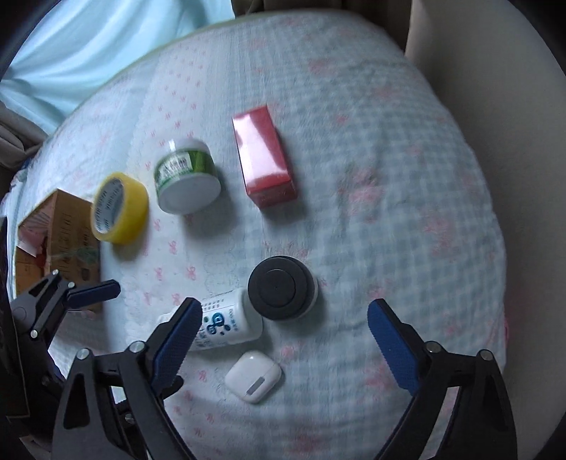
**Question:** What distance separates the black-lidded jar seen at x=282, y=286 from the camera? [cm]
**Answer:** ~16.6 cm

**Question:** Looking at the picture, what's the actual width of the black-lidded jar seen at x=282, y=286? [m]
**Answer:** ~0.055 m

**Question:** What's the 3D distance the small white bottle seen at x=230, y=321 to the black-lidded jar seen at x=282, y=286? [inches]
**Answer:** ~2.1 in

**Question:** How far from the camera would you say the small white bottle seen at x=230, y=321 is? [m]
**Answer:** ~0.166 m

